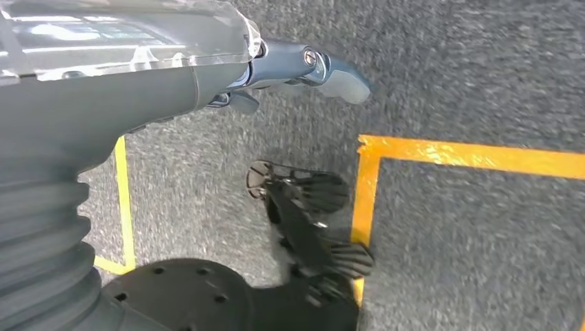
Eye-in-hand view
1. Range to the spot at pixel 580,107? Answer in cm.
26.9
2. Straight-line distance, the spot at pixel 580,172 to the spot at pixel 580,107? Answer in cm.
6.0
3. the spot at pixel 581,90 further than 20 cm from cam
Yes
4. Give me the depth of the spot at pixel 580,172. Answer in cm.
27.7
